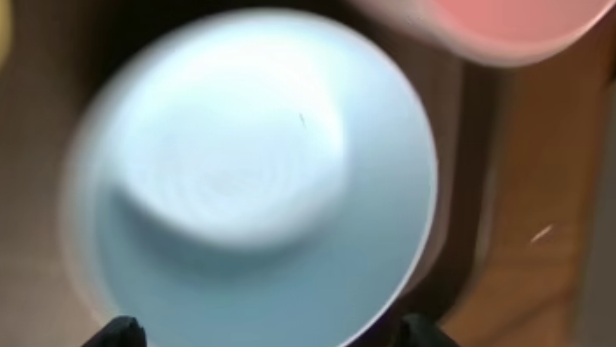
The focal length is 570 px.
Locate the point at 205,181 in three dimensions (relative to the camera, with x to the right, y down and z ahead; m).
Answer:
(-0.038, 0.003, 0.208)

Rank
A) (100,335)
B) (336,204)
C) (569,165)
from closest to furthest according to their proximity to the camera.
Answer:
(100,335) → (336,204) → (569,165)

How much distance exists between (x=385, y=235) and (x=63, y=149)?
119 mm

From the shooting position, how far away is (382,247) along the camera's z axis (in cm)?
20.3

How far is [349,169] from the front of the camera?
21.2cm

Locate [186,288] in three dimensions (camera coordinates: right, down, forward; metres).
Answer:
(-0.044, 0.041, 0.203)

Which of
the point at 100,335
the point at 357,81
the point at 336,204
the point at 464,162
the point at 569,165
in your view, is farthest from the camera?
the point at 569,165

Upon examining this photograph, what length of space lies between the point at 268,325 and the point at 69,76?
111 mm

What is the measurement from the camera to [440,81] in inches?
9.58

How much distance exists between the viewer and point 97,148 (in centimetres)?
18.8

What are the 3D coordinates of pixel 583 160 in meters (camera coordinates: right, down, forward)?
(0.134, -0.007, 0.288)

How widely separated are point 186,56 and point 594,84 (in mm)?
196

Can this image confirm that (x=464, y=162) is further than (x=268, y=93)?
Yes

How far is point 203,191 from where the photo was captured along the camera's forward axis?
0.210 m

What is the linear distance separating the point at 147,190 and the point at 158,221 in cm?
1.3

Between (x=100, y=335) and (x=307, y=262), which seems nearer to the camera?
(x=100, y=335)

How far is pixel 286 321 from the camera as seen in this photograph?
0.200 m

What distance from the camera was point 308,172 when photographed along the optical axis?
21.7 cm

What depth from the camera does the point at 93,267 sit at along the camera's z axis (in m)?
0.185

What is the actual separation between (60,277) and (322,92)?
0.399 ft

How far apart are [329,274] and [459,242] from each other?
8.6cm

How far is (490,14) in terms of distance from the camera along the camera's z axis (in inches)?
5.73
